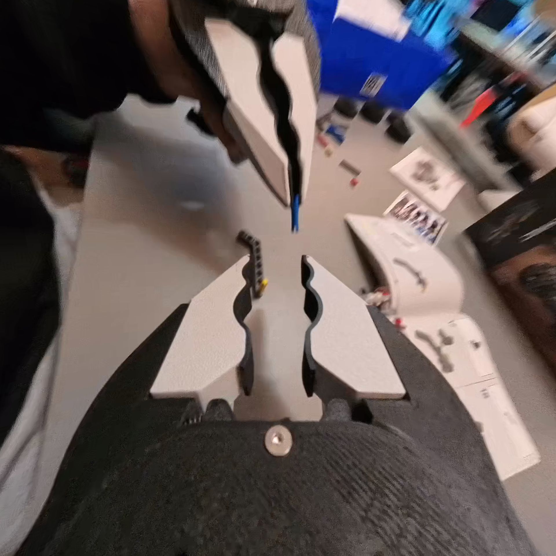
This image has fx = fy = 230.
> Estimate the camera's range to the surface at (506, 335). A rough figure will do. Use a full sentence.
Relative to the camera, the surface at (506, 335) sits at a depth of 27 centimetres.
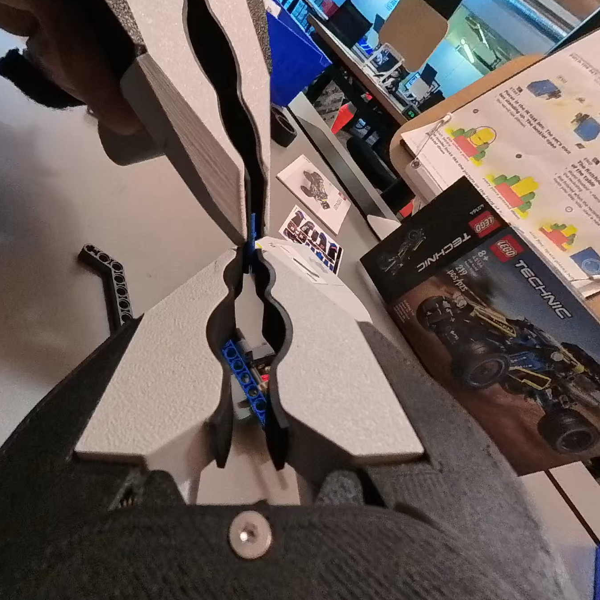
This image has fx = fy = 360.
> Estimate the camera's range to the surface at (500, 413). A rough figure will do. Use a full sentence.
Relative to the camera, the surface at (500, 413) sits at a depth of 37 centimetres.
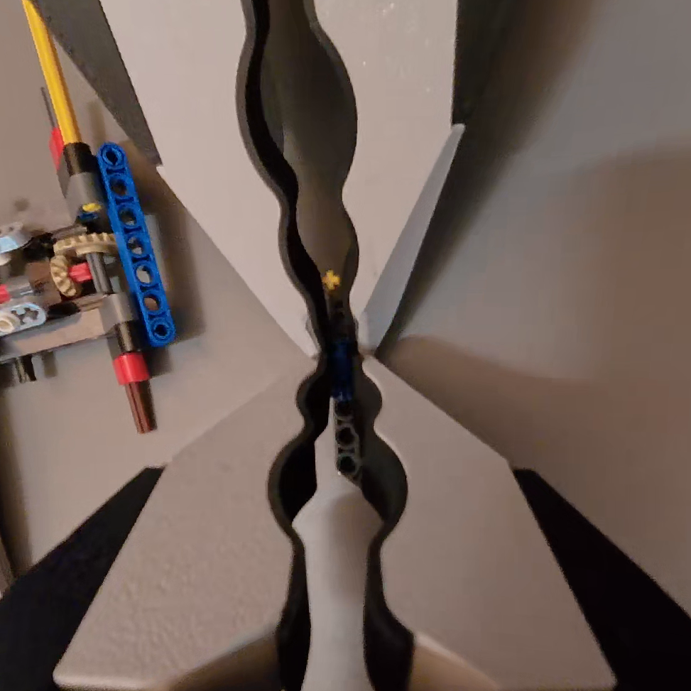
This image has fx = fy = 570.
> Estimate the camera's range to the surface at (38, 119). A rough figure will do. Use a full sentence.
Relative to the camera, the surface at (38, 119) sits at a depth of 20 centimetres.
